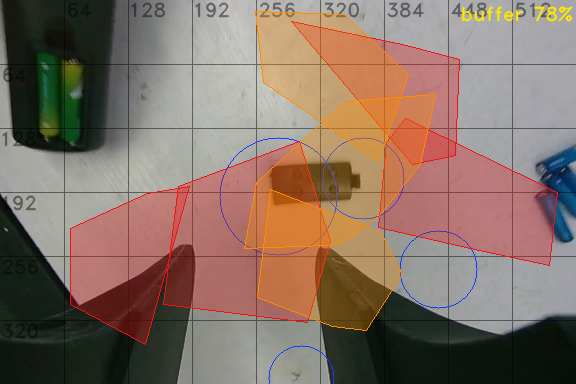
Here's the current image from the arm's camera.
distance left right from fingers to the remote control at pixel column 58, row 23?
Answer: Left by 9.2 cm.
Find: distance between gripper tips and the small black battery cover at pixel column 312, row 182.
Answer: 12.8 cm.
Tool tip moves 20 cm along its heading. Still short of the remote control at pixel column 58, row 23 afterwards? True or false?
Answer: False.
